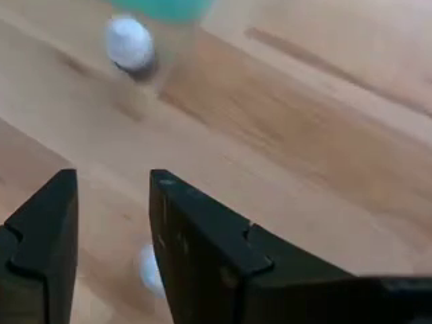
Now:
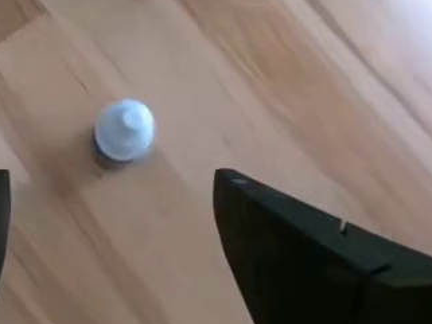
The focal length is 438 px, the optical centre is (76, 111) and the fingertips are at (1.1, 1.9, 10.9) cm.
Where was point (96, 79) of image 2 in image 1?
[133, 204]
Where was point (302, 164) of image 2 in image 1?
[350, 211]
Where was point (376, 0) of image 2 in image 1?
[352, 19]
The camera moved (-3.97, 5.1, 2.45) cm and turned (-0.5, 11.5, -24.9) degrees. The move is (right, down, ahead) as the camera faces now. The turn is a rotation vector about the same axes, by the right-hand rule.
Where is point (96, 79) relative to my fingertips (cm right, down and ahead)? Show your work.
Match in image 1: (133, 204)
Lens distortion: small
Without the rotation = (133, 204) rotated by (0.5, -11.5, 24.9) degrees = (4, 197)
Parallax in y = 197 - 79 = 118 px
Pixels from centre = 197 - 111 = 86 px
Depth = (focal length · move down - pixels from centre · move ahead) / parallax = (438 · 5.1 - 86 · 2.45) / 118 = (2233.8 - 210.7) / 118 = 2023.1 / 118 = 17.1 cm
Right of the camera = (x - centre x) · depth / focal length = (96 - 76) · 17.1 / 438 = 0.8 cm
Down from the camera = (y - centre y) · depth / focal length = (79 - 111) · 17.1 / 438 = -1.2 cm
Offset = (right, down, depth) - fingertips = (0.8, -1.2, 17.1) - (1.1, 1.9, 10.9) = (-0.3, -3.1, 6.2) cm
If I closed now, would that point be between the fingertips? no
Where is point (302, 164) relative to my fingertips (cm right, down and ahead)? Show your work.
Match in image 1: (350, 211)
Lens distortion: small
Without the rotation = (350, 211) rotated by (0.5, -11.5, 24.9) degrees = (183, 278)
Parallax in x = 183 - 302 = -119 px
Pixels from centre = 183 - 76 = 107 px
Depth = (focal length · move right - pixels from centre · move ahead) / parallax = (438 · (-3.97) - 107 · 2.45) / (-119) = (-1738.86 - 262.15) / (-119) = -2001.01 / (-119) = 16.8 cm
Right of the camera = (x - centre x) · depth / focal length = (302 - 76) · 16.8 / 438 = 8.7 cm
Down from the camera = (y - centre y) · depth / focal length = (164 - 111) · 16.8 / 438 = 2.0 cm
Offset = (right, down, depth) - fingertips = (8.7, 2.0, 16.8) - (1.1, 1.9, 10.9) = (7.6, 0.1, 5.9) cm
If I closed now, would that point be between the fingertips? no
